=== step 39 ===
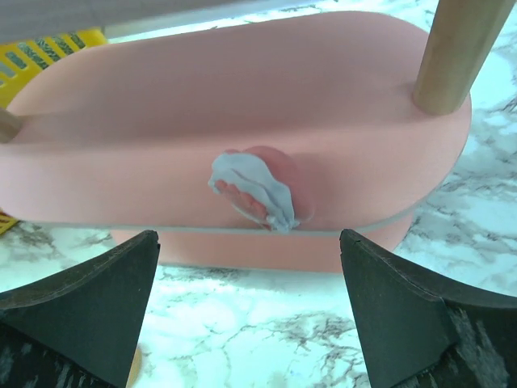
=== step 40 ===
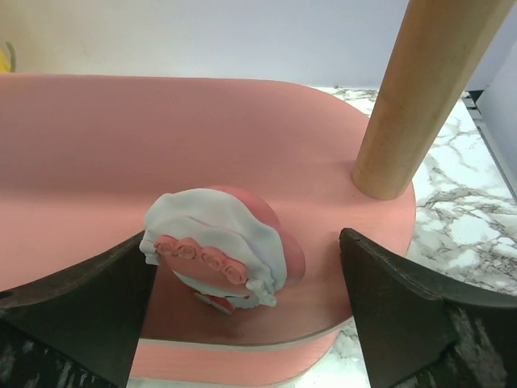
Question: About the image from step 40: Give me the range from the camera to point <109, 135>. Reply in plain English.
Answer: 0.198 metres from the camera.

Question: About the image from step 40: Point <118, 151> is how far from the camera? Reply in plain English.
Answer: The camera is 0.190 metres from point <118, 151>.

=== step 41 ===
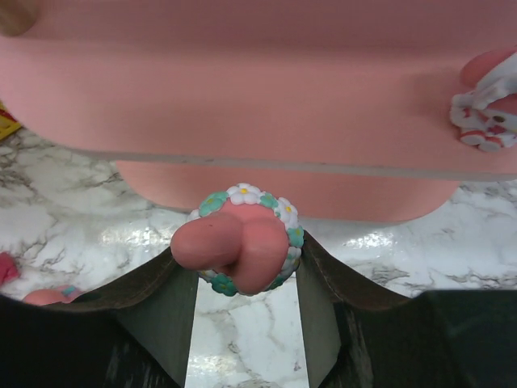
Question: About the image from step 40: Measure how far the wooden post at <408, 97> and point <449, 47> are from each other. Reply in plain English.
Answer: Straight line: 0.022 metres.

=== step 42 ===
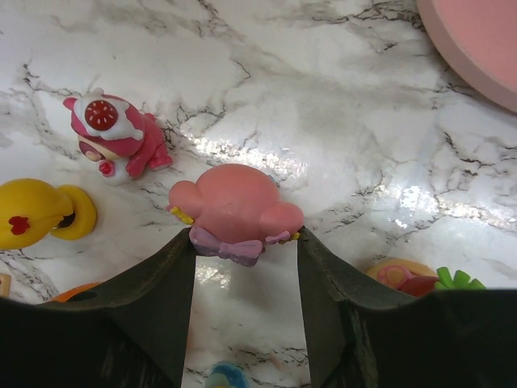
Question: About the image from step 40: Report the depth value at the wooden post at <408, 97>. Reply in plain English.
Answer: Roughly 0.123 metres from the viewpoint.

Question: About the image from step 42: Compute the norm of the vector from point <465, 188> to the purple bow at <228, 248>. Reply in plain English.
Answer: Close to 0.137 metres.

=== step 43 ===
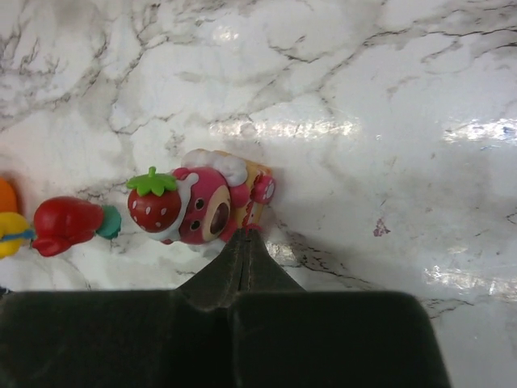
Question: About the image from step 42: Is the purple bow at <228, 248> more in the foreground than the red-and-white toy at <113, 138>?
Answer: Yes

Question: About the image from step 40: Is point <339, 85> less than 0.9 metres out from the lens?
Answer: Yes

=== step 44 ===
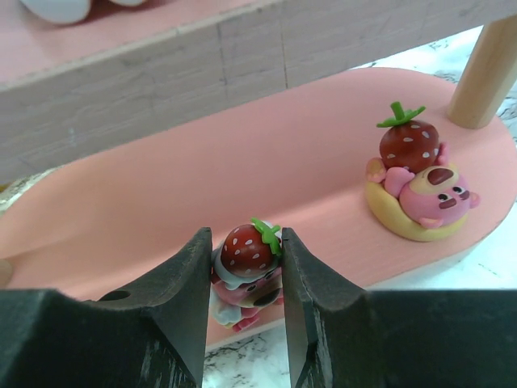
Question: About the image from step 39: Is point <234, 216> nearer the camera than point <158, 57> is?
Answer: Yes

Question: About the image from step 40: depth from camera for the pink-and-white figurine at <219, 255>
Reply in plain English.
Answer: Maybe 0.093 metres.

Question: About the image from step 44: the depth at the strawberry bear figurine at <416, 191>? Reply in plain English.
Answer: Approximately 0.169 metres.

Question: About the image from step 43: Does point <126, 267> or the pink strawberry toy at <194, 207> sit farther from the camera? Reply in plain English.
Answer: point <126, 267>

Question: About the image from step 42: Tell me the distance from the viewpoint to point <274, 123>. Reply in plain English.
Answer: Close to 0.191 metres.

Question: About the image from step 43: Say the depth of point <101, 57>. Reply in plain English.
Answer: The depth is 0.222 metres.

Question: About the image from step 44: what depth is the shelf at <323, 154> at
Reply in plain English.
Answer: It's roughly 0.235 metres from the lens.

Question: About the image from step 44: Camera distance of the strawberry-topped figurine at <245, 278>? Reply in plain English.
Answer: About 0.138 metres.

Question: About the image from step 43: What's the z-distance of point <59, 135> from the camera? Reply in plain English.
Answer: Point <59, 135> sits about 0.245 metres away.

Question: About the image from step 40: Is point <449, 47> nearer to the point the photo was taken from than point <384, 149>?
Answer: Yes

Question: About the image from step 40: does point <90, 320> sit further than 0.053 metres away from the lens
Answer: Yes

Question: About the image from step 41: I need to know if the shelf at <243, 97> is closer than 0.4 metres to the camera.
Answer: Yes

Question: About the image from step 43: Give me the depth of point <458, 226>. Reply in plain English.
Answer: Close to 0.137 metres.

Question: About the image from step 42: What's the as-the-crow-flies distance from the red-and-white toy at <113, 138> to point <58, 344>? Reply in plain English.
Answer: Roughly 0.119 metres in a straight line.

